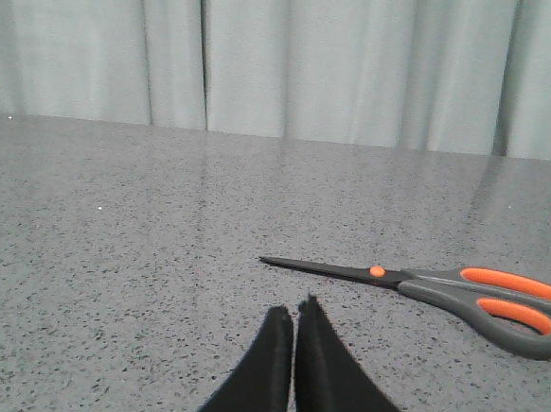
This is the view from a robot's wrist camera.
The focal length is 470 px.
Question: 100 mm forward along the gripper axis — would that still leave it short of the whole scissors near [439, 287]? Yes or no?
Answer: yes

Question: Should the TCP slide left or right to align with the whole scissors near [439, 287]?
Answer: right

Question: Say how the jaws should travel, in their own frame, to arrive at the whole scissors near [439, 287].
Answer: 94 mm to the right / 81 mm down / 164 mm forward

